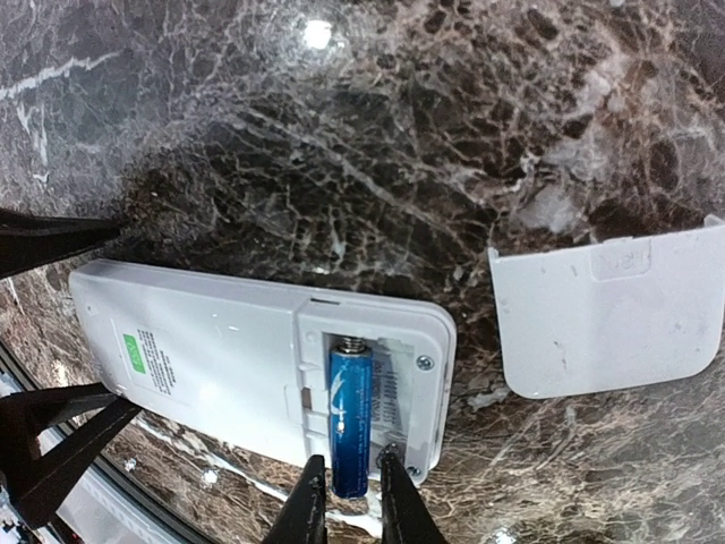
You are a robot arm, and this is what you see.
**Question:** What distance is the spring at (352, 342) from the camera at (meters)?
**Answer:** 0.088 meters

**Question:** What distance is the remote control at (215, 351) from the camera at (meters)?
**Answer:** 0.100 meters

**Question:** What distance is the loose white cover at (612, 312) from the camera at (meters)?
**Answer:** 0.067 meters

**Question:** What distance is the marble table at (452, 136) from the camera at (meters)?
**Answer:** 0.077 meters

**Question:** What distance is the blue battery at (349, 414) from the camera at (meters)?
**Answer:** 0.089 meters

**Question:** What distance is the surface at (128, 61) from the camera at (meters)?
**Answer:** 0.099 meters

